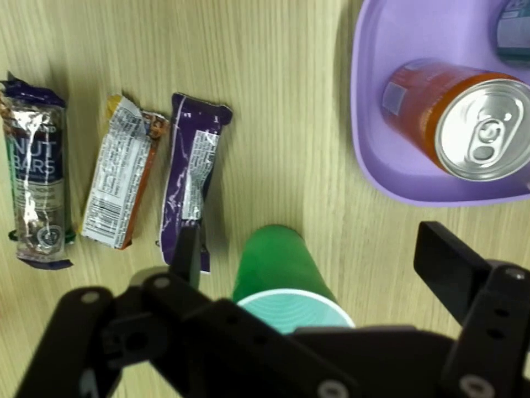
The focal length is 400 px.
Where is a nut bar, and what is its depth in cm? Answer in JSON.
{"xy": [38, 176], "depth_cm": 30.7}
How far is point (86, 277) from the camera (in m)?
0.382
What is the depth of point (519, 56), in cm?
26.7
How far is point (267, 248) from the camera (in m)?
0.300
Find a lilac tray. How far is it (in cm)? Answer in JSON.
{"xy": [399, 190], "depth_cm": 31.8}
